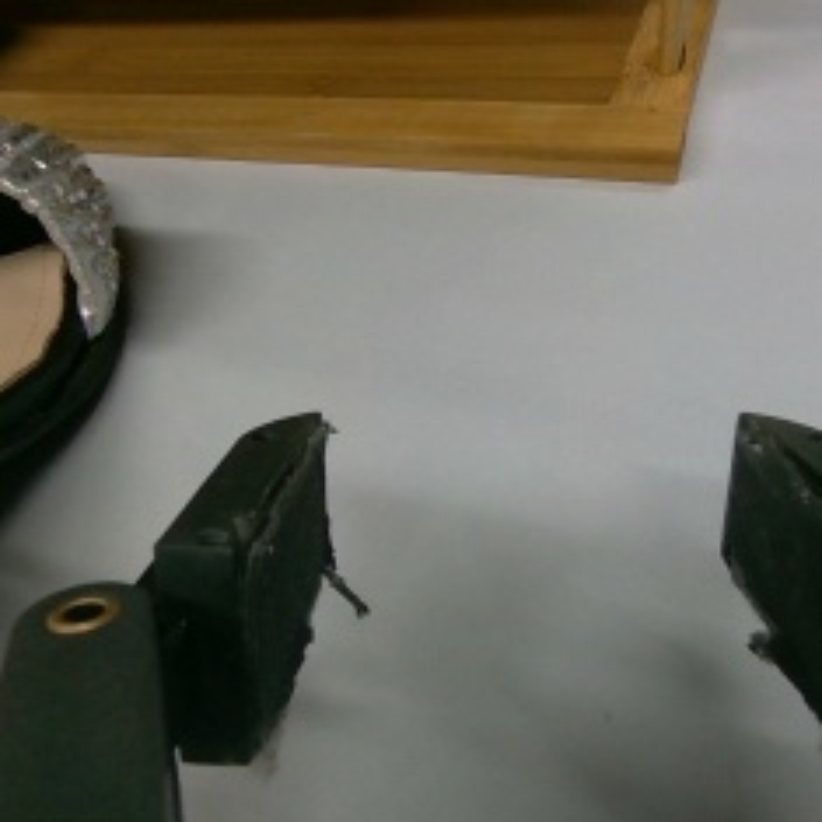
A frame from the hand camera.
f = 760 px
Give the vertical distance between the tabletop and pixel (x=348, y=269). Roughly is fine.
0 centimeters.

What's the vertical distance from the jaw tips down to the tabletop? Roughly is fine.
3 centimeters.

